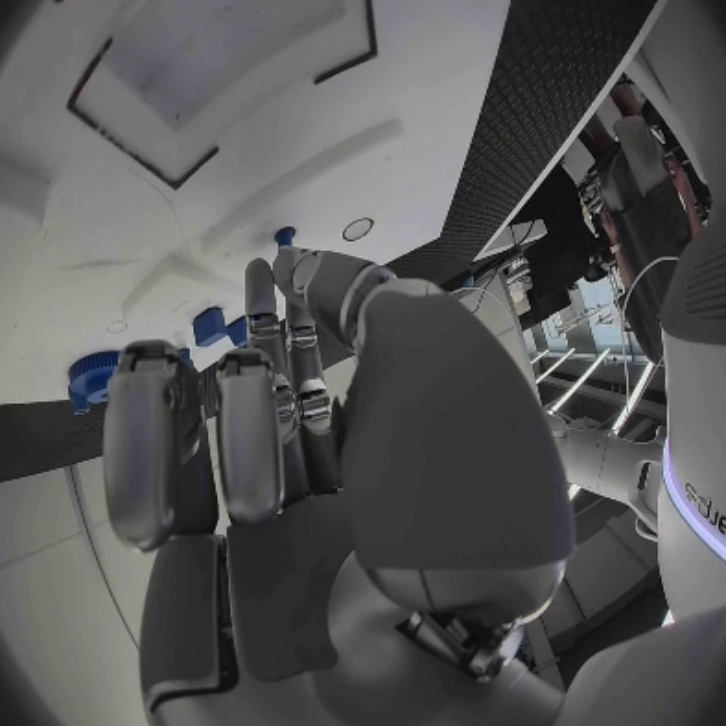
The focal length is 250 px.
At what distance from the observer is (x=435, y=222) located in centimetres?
20.9

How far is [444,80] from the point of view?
0.08m

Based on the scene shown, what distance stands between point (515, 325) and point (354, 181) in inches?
55.66

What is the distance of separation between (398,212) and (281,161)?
0.10 meters

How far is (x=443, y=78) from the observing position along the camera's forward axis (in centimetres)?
7.5

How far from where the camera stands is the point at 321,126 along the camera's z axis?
0.08 meters

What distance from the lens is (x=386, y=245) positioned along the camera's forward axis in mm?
210

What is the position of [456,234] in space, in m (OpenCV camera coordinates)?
(0.116, -0.125, 0.276)

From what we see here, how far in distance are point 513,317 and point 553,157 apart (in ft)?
4.11

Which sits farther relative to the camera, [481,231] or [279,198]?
[481,231]

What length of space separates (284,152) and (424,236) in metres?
0.18

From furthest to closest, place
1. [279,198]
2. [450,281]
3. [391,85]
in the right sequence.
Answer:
1. [450,281]
2. [279,198]
3. [391,85]

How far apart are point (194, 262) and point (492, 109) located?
0.18 meters

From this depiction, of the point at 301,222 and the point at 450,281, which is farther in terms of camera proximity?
the point at 450,281

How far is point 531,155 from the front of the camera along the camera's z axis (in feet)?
0.52

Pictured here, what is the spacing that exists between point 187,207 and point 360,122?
3.11 inches

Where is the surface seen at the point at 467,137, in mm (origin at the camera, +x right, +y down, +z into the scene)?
(63, -107, 116)

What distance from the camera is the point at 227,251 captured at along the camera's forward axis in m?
0.12

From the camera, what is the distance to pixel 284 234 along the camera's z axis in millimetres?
122

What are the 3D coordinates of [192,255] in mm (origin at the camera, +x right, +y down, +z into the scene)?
(-88, -44, 105)

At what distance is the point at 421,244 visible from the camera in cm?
24.5

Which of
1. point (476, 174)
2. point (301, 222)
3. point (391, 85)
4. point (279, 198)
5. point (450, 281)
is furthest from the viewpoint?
point (450, 281)

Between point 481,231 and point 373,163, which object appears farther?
point 481,231
